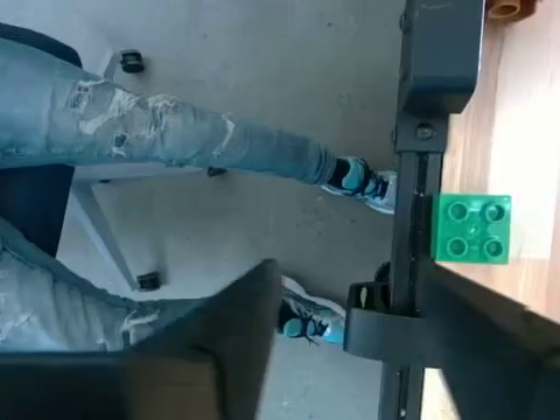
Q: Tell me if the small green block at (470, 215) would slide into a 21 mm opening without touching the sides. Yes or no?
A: No
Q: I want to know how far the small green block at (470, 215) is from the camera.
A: 170 mm
